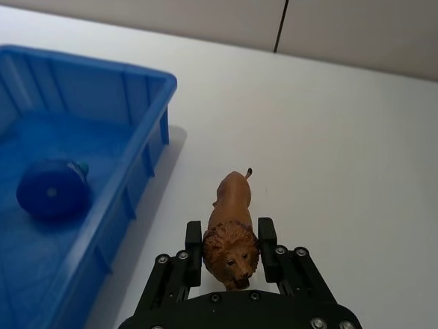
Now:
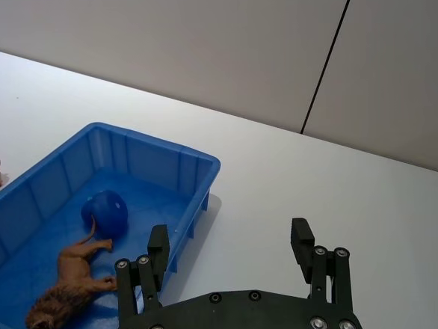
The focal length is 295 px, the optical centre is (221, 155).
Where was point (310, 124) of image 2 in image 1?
[284, 40]
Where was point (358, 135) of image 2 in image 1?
[340, 47]
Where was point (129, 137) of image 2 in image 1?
[54, 61]
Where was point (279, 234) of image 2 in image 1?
[259, 162]
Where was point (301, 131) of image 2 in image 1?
[275, 50]
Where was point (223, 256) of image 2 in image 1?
[193, 194]
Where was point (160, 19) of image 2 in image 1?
out of view
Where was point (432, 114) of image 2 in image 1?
[425, 8]
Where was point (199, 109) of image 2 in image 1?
[153, 36]
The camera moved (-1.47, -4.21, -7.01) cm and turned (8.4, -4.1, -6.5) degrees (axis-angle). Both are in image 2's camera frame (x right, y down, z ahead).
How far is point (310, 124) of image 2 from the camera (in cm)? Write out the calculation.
Same point in image 1: (284, 40)
Lens distortion: small
Corrected for the turn = (284, 40) rotated by (-8.4, 4.1, 6.5) degrees = (313, 94)
Shift in y = 94 - 124 = -30 px
Pixels from centre = 94 - 155 = -61 px
Depth = (focal length · move down - pixels from centre · move ahead) / shift = (295 · (-4.21) - (-61) · (-7.01)) / (-30) = (-1241.95 - 427.61) / (-30) = -1669.56 / (-30) = 55.7 cm
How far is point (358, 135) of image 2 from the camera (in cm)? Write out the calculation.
Same point in image 1: (340, 47)
Lens distortion: small
Corrected for the turn = (340, 47) rotated by (-8.4, 4.1, 6.5) degrees = (369, 106)
Shift in y = 106 - 135 = -29 px
Pixels from centre = 106 - 155 = -49 px
Depth = (focal length · move down - pixels from centre · move ahead) / shift = (295 · (-4.21) - (-49) · (-7.01)) / (-29) = (-1241.95 - 343.49) / (-29) = -1585.44 / (-29) = 54.7 cm
